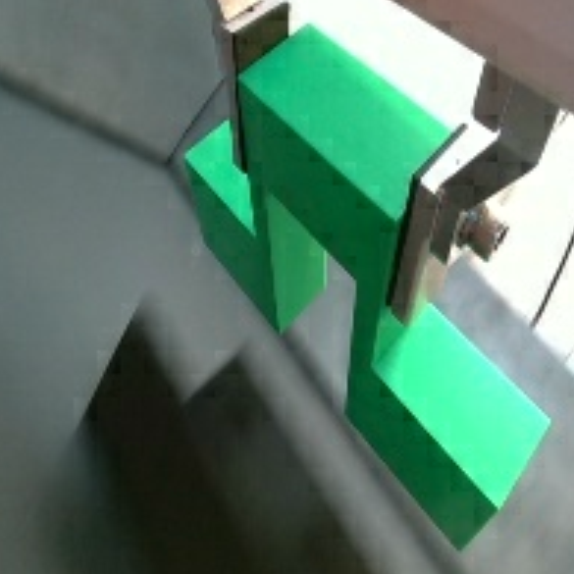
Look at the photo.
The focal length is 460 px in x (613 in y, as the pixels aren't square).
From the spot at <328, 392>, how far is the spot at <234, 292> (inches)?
Approximately 4.3 inches
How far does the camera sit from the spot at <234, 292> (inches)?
Approximately 16.6 inches
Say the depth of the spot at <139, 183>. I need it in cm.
Approximately 44.0 centimeters
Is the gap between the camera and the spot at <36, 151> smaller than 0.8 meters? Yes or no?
Yes
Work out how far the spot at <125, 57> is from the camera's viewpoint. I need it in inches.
Approximately 18.4 inches
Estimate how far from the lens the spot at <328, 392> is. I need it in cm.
Approximately 39.9 centimeters
